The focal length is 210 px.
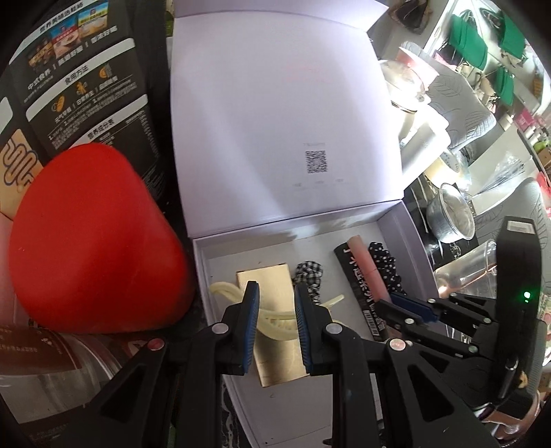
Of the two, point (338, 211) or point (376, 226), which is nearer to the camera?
point (338, 211)

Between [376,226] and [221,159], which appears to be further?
[376,226]

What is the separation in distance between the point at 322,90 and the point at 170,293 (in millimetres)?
208

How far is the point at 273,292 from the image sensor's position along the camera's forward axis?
0.166m

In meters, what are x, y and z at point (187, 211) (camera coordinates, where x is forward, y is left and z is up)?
(0.149, 0.066, 0.016)

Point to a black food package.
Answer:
(86, 86)

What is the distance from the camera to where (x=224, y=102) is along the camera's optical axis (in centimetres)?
13.9

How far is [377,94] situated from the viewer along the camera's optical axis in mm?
172

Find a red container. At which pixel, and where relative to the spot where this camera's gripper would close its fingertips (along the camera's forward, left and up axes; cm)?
(92, 241), offset (-7.2, 6.9, 3.2)

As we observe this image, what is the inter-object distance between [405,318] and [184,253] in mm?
189

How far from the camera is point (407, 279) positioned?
0.707 ft

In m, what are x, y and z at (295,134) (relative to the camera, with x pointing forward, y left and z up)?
(0.159, -0.018, 0.081)

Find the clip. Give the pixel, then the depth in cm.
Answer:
(275, 318), 14.3 cm

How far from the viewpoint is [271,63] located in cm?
14.1

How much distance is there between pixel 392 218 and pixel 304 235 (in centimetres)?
11.2

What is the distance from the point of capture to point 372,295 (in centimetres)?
18.8

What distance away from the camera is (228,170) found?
151mm

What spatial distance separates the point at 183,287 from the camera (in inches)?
5.81

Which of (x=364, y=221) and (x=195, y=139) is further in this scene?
(x=364, y=221)

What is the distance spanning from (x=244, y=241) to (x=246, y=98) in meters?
0.122
